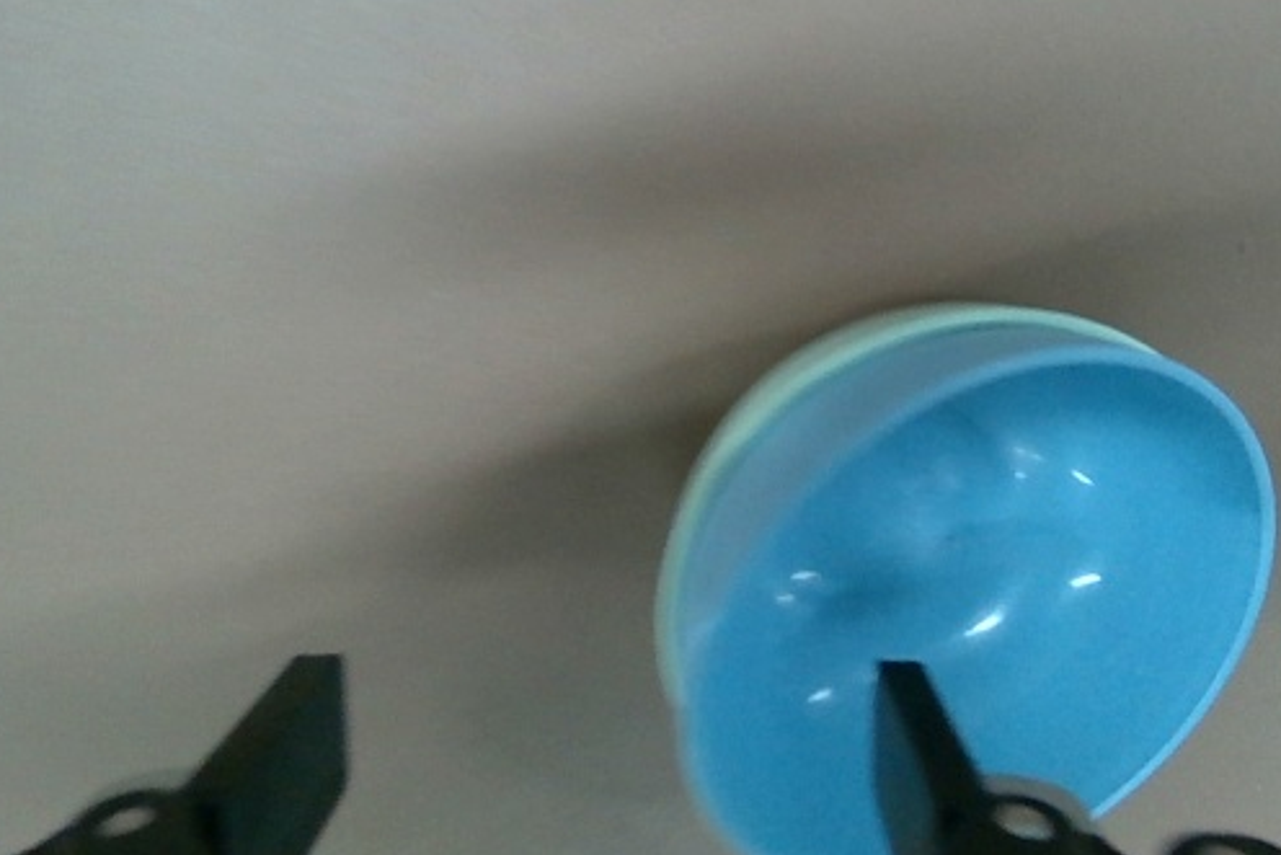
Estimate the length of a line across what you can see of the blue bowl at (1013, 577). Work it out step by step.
Real size ≈ 14.2 cm
Edge pixels: (663, 679), (1269, 470)
Size in pixels = √((1269 − 663)² + (679 − 470)²) = 641 px
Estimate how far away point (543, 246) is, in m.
0.242
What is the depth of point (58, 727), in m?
0.263
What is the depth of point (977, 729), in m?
0.245
